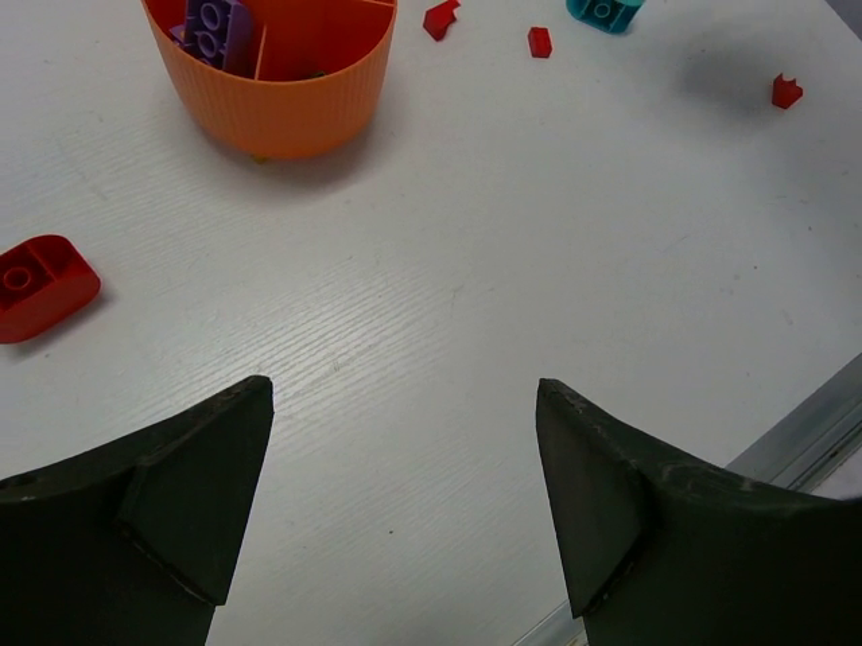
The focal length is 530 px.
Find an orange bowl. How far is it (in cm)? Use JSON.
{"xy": [288, 113], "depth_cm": 31.3}
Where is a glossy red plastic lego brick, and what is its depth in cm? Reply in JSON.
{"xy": [46, 279], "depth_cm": 29.2}
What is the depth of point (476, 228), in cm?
39.7
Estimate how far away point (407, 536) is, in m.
0.325
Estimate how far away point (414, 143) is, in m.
0.410
